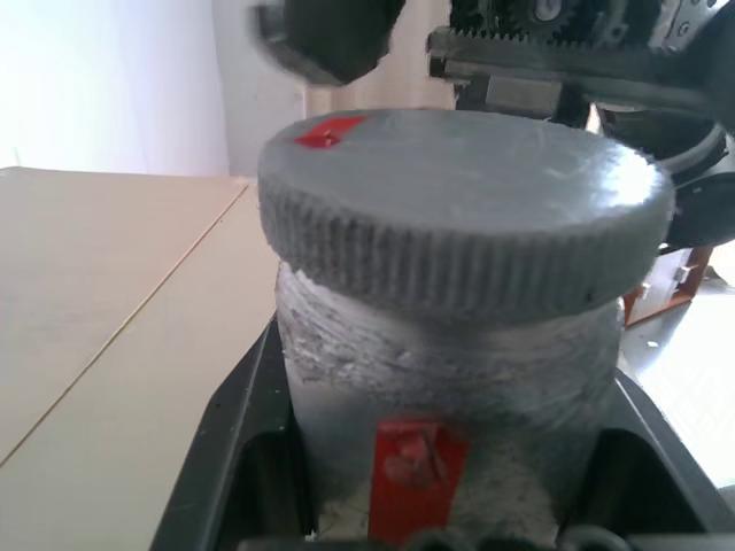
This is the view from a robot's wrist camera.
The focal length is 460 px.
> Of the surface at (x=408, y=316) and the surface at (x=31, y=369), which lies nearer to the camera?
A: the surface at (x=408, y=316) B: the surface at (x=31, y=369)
A
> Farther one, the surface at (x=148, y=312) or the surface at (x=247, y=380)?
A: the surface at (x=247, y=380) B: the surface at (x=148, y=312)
B
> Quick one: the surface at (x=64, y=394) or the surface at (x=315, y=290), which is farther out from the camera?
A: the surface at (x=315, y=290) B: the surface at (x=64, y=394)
B
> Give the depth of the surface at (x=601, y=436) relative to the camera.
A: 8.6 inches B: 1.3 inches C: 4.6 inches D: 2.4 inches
D
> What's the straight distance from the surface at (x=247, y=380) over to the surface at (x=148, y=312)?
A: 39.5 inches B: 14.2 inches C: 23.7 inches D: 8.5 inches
B
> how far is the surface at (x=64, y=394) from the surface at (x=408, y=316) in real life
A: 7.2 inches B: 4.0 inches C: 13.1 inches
C
